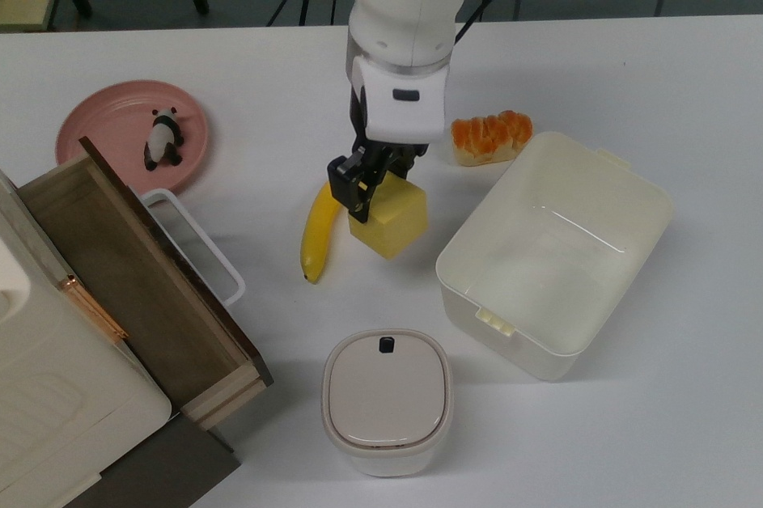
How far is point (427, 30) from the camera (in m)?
0.552
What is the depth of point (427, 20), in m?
0.540
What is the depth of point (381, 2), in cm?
52.8
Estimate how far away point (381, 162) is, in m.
0.692
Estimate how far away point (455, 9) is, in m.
0.549
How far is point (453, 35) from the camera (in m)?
0.584
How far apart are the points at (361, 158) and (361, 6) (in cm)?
15.4
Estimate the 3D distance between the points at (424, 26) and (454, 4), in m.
0.027
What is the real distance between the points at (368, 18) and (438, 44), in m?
0.057
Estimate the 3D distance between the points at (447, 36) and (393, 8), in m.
0.061
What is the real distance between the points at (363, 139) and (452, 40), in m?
0.128
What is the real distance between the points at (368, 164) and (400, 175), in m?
0.097
